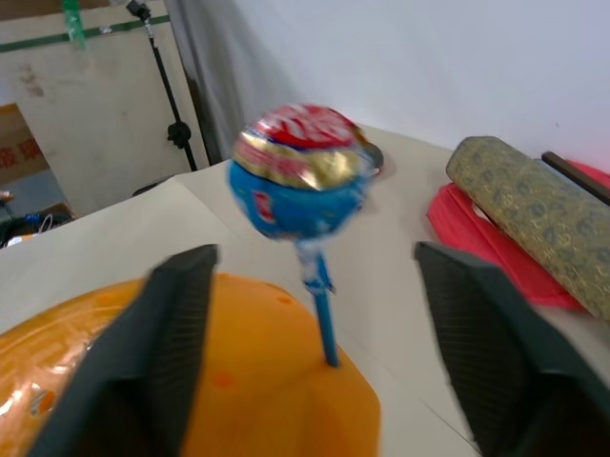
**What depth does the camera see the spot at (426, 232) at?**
18.4 inches

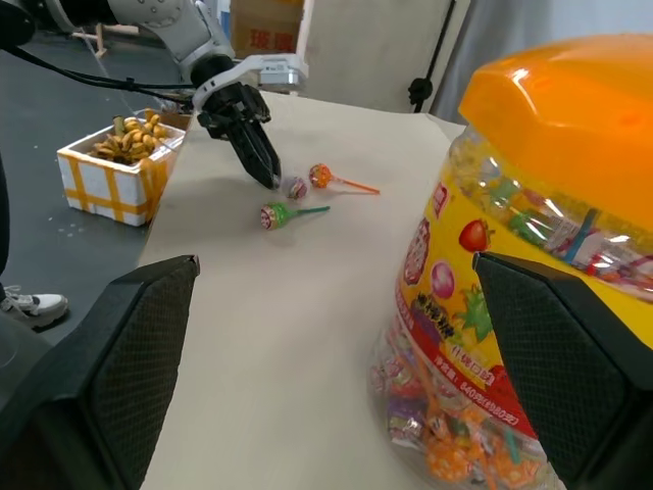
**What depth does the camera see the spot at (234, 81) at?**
15.1 inches

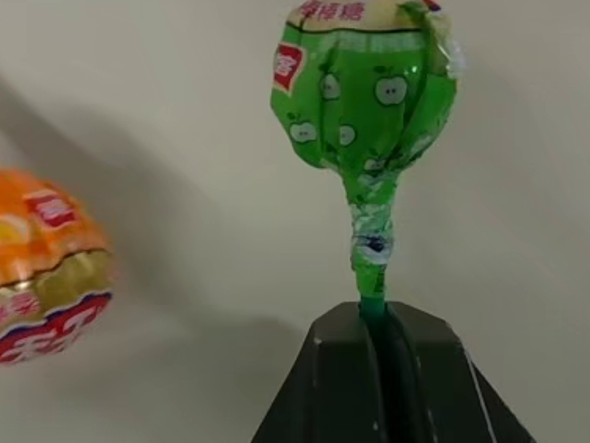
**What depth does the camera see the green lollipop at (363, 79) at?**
3.4 inches

